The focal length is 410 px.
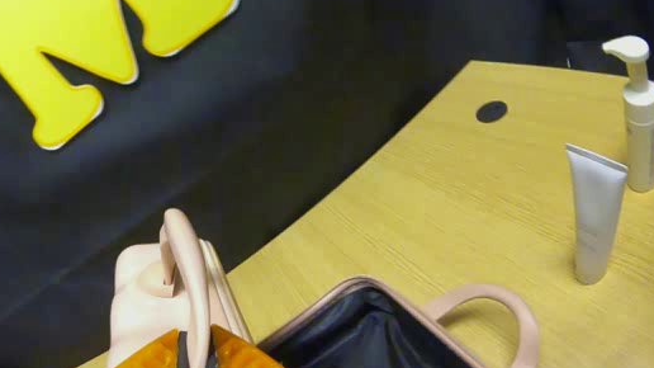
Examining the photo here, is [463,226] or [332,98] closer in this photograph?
[463,226]

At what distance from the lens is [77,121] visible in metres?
0.443

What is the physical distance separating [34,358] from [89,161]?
0.441m

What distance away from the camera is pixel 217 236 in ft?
1.918

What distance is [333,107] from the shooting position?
602 millimetres

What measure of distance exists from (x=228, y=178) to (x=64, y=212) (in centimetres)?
24.6

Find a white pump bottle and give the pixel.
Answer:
[640,122]

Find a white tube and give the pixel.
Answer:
(593, 208)

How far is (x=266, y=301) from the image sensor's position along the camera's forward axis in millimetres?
526

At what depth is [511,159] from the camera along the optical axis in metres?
0.517

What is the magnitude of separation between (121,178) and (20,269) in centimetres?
23.9

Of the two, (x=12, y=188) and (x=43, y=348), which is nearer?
(x=12, y=188)

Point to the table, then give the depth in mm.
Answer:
(441, 204), 523 mm

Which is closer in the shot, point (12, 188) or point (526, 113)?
point (12, 188)

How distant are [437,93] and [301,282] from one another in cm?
43.1

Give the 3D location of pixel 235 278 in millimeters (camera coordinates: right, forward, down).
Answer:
(-134, 593, 167)

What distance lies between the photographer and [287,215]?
0.627 meters

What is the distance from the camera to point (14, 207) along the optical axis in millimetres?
436

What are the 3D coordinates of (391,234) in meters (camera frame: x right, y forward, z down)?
(0.087, 0.528, 0.074)

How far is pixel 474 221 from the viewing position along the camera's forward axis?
47.7 centimetres
